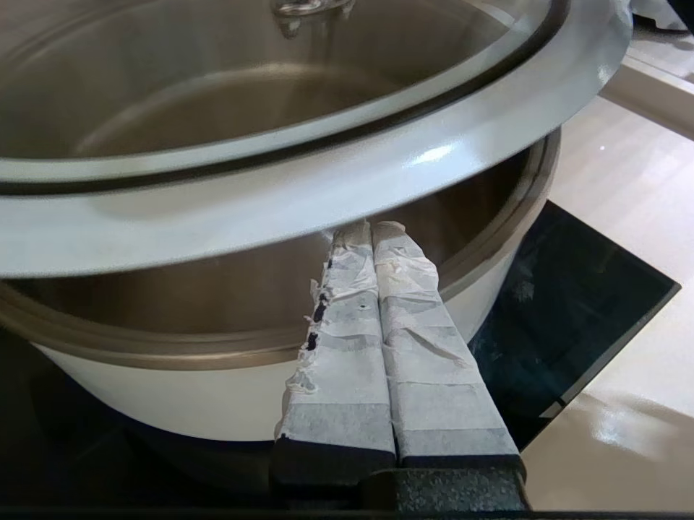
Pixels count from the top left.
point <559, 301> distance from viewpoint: 309 millimetres.
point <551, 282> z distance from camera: 319 millimetres.
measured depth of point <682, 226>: 347 millimetres.
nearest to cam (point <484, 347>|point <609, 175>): Point <484, 347>.
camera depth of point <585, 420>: 259 millimetres.
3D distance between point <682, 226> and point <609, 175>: 67 millimetres.
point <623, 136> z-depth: 416 millimetres.
